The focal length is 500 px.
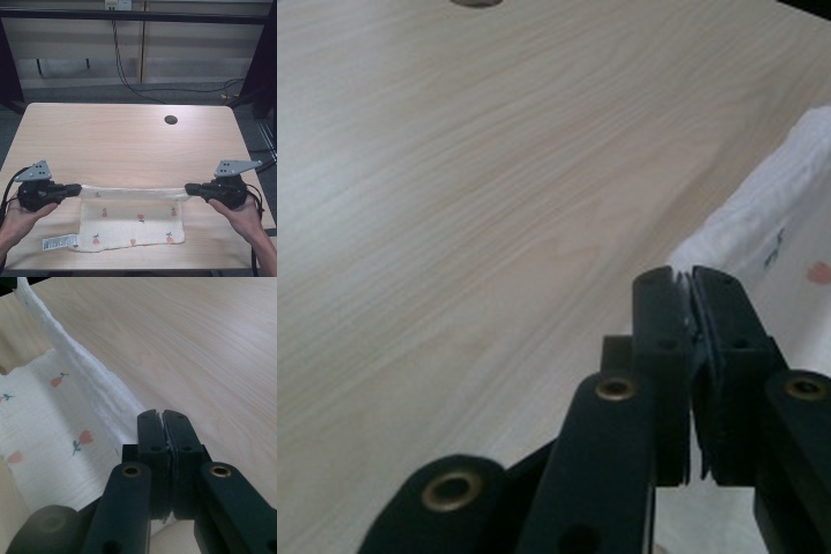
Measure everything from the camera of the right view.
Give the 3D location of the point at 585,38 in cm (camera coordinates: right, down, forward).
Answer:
(2.8, -20.5, 43.0)

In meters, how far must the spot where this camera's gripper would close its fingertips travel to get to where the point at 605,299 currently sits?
0.138

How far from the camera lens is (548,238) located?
0.275 m

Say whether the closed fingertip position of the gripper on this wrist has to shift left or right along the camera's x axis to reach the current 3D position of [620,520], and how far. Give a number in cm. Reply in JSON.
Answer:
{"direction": "left", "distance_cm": 2.1}

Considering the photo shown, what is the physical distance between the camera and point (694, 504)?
0.610ft

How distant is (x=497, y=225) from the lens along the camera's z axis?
281 mm

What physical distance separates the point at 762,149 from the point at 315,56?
1.075 feet

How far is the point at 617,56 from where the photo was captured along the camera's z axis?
413mm

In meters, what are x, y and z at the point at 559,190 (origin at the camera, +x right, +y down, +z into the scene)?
(0.004, -0.051, 0.301)

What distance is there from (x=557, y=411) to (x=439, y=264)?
100 millimetres

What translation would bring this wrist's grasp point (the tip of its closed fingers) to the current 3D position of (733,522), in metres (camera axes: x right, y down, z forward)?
(0.040, 0.086, 0.070)

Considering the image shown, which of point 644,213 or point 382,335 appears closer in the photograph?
point 382,335

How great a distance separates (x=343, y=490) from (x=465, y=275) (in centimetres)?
10.6

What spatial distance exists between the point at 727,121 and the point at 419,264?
0.793ft

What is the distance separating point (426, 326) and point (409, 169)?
0.115 meters

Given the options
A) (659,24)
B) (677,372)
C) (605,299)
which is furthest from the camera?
(659,24)

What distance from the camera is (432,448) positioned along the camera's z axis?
0.665 feet

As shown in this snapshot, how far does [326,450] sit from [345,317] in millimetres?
62

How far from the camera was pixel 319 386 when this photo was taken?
0.221m

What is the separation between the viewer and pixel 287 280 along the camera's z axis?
257 millimetres

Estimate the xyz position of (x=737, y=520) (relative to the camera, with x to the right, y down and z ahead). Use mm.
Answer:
(69, 93, 181)

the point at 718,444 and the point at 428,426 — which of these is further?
the point at 428,426

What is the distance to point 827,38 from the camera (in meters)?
0.460

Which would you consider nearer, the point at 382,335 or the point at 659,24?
the point at 382,335

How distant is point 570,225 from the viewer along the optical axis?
282 millimetres

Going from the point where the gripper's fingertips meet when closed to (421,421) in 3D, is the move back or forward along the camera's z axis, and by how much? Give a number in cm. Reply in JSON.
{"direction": "forward", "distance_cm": 10.0}

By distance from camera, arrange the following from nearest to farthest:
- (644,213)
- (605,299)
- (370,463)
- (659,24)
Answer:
1. (370,463)
2. (605,299)
3. (644,213)
4. (659,24)
